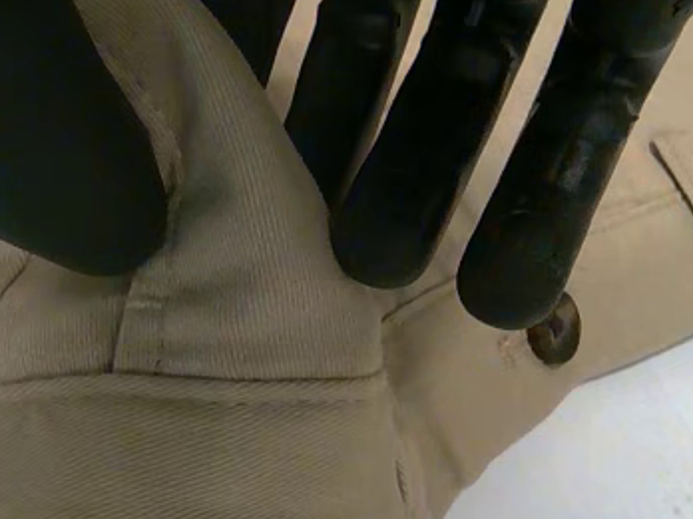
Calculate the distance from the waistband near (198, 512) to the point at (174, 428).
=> 13 millimeters
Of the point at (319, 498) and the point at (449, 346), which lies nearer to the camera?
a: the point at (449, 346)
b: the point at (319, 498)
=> b
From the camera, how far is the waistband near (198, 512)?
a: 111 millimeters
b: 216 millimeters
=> a
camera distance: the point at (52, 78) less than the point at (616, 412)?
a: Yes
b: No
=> a
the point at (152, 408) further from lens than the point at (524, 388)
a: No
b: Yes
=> a
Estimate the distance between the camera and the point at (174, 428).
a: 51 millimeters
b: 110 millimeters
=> b
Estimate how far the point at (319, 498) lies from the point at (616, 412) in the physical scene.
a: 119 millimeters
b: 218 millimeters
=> a
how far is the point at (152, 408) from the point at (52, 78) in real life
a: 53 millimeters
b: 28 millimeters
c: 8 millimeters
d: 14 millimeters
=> a
